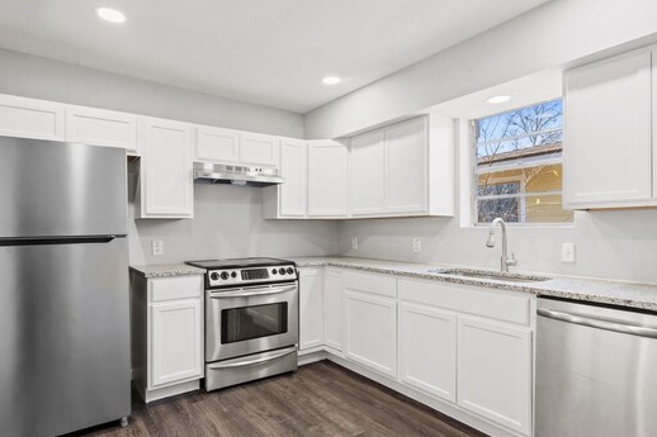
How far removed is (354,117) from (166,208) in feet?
6.19

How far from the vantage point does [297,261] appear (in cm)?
372

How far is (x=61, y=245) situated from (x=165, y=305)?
820mm

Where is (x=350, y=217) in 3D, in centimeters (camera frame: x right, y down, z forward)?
(22, -1, 397)

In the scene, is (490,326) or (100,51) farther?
(100,51)

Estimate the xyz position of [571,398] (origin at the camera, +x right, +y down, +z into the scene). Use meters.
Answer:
(1.21, 0.90, 1.95)

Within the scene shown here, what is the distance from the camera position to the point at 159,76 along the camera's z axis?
3425 mm

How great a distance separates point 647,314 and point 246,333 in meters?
2.62

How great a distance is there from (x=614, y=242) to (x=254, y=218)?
3.03m

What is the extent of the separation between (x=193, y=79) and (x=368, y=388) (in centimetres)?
302

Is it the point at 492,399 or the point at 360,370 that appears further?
the point at 360,370

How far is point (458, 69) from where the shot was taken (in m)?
2.79

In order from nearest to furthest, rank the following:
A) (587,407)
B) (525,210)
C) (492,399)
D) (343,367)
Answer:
1. (587,407)
2. (492,399)
3. (525,210)
4. (343,367)

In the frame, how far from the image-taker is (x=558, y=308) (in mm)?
2003

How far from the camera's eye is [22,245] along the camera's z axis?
7.30 ft

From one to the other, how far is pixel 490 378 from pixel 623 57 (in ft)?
6.19

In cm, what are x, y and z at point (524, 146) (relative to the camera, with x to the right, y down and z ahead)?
(148, -55, 300)

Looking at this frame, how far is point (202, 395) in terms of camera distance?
9.84 ft

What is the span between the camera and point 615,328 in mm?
1793

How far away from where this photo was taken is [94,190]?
244 cm

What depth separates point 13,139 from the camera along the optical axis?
221cm

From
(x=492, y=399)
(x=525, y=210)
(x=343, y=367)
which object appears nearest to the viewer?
(x=492, y=399)

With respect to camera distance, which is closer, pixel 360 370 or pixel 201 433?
pixel 201 433
